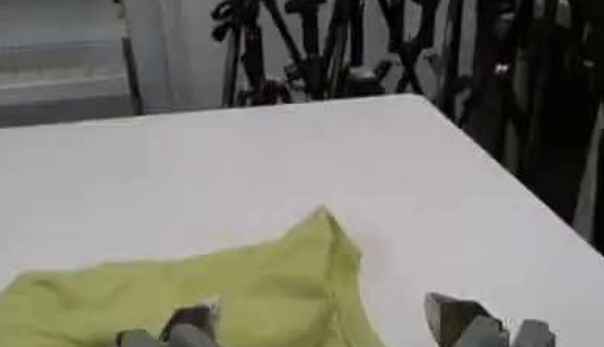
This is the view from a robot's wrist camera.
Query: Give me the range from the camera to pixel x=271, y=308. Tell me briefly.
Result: Estimated at 34.4 centimeters.
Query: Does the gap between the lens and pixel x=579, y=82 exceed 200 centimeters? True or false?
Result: False
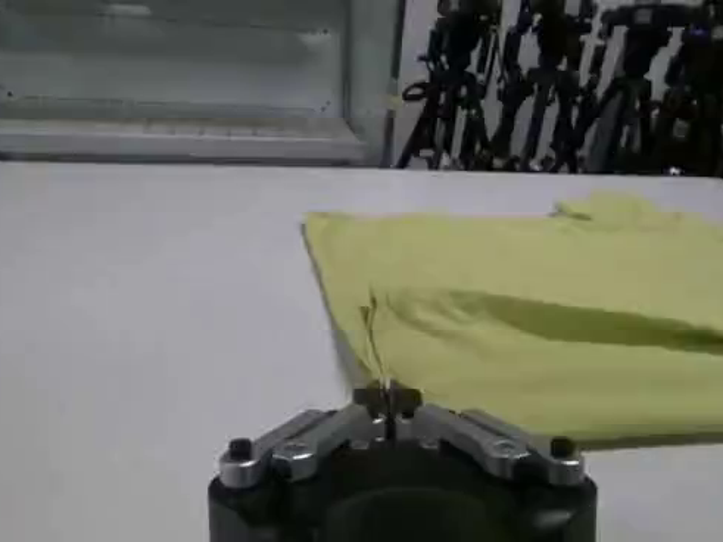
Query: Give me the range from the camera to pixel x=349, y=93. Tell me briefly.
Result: Estimated at 123.7 centimeters.
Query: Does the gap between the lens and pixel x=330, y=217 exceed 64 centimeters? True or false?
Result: False
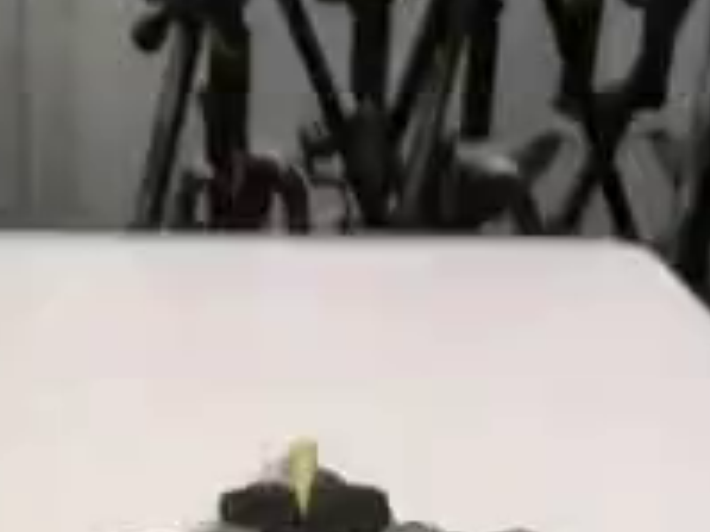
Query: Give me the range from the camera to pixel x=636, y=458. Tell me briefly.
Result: Estimated at 43.9 centimeters.
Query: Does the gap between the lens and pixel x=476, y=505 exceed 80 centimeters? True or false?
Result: False
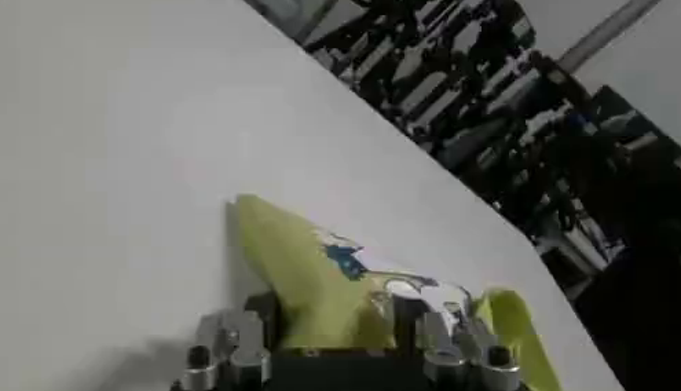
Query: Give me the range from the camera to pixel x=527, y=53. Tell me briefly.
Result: Estimated at 150.8 centimeters.
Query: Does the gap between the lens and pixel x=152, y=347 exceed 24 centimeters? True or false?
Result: False
